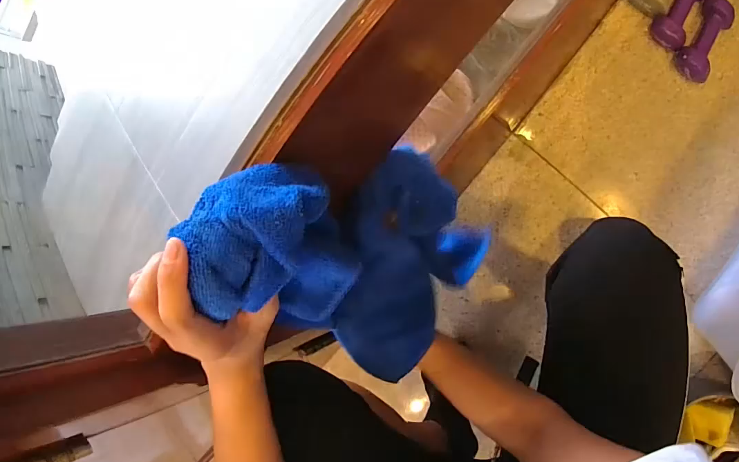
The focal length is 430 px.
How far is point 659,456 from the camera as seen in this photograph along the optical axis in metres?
0.21

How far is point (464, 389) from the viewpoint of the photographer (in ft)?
1.25

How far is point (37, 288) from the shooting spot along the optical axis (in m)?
1.30

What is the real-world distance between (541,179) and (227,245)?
0.57 meters

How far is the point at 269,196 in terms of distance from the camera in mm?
219

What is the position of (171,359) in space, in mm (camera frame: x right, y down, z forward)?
(-166, 110, 316)

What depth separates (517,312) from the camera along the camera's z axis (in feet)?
2.22

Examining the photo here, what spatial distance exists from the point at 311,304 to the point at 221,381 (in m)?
0.10

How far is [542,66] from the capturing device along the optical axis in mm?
634

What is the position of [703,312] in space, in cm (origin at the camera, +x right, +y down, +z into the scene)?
(51.8, 14.3, 50.4)

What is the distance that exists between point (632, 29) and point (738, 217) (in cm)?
37.3

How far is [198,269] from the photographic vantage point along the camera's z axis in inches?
8.08

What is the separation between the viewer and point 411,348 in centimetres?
43.1

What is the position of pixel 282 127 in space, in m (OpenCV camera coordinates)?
(-0.052, -0.061, 0.244)

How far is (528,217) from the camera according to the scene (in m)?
0.66

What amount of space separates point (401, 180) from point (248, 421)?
9.48 inches

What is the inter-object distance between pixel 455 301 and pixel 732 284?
469 millimetres
